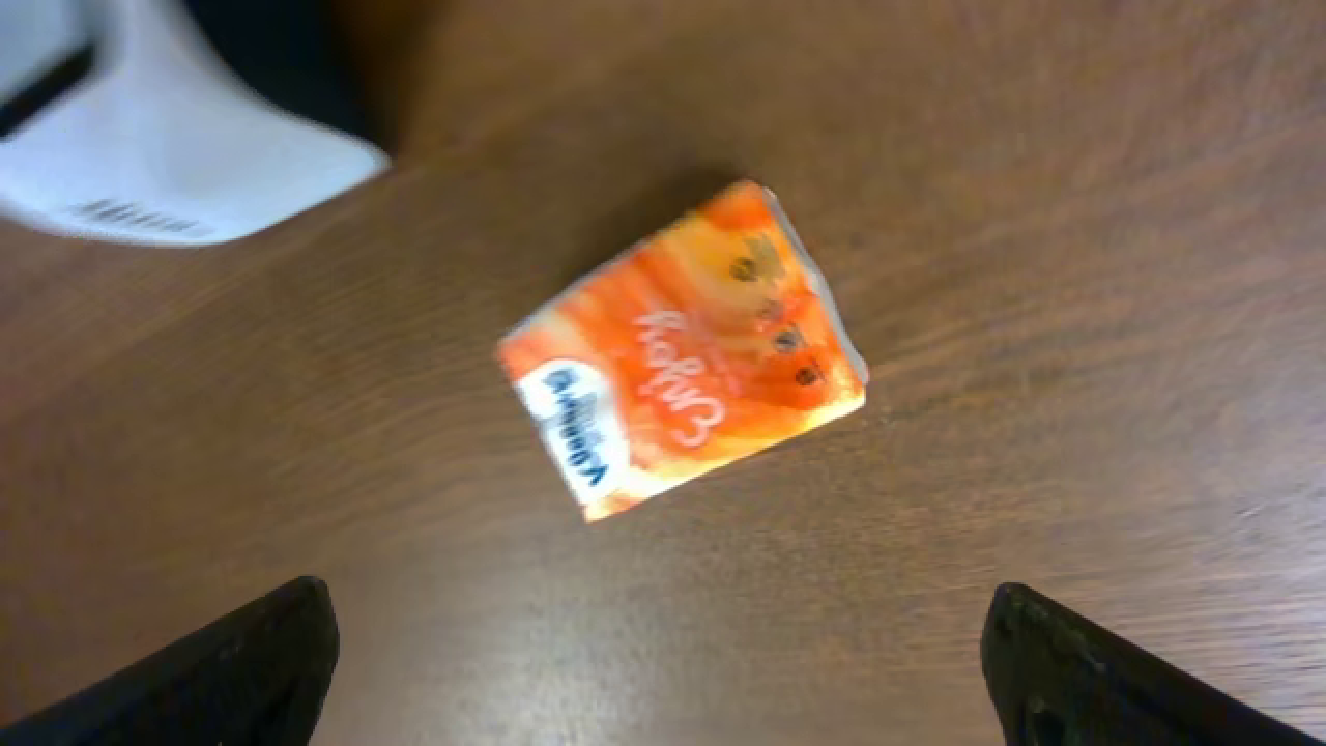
1. Before I do anything, I need to know how wide the orange packet near [684, 361] is. In cm, please. Answer in a sentence.
My estimate is 5.3 cm.
2. How long is the orange packet near [684, 361], measured along its longest visible side? In cm, please. Answer in a sentence.
My estimate is 7.6 cm.
